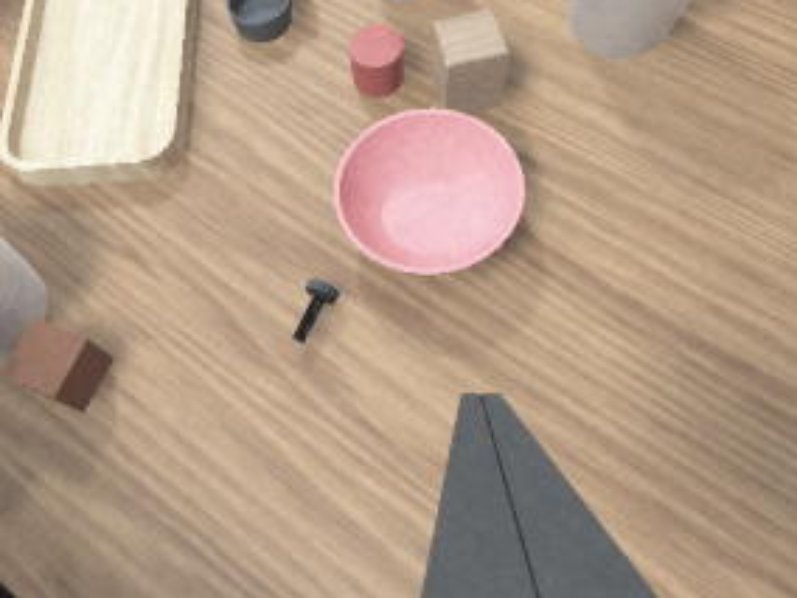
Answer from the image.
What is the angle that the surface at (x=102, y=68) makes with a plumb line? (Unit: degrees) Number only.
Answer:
90
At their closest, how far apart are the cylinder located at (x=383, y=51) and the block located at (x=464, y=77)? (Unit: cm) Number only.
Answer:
2
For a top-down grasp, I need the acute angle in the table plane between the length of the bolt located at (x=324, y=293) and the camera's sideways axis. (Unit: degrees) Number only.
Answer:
67
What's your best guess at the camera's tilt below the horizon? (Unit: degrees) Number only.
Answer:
68
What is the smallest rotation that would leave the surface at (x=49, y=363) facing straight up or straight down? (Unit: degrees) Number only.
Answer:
0
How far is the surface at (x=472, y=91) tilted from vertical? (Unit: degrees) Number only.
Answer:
0
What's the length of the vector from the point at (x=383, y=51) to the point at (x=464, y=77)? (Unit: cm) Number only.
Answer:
6
